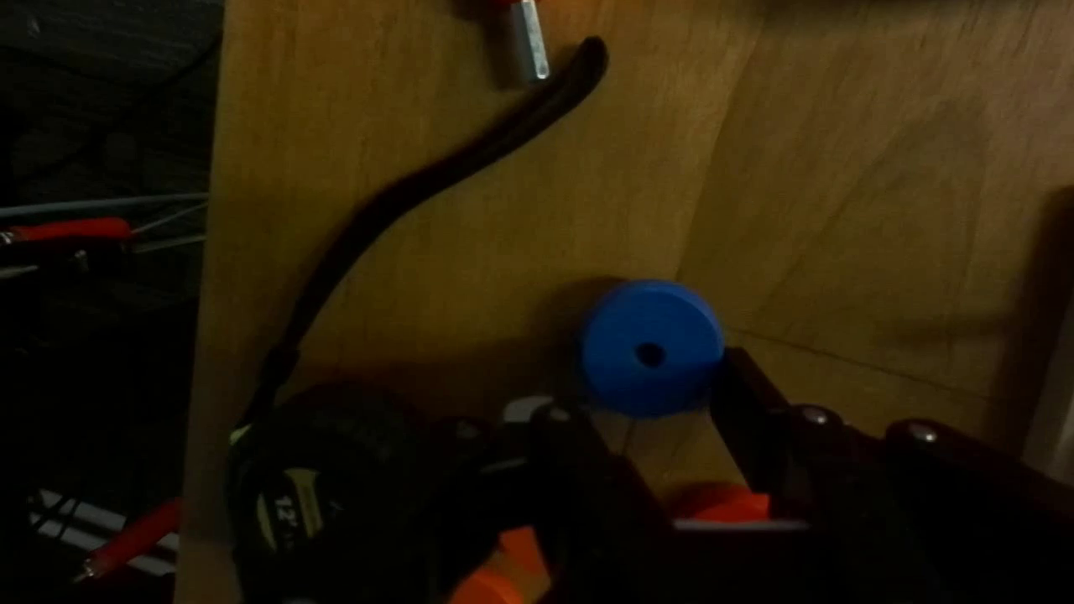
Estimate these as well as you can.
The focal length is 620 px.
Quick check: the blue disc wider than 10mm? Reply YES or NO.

YES.

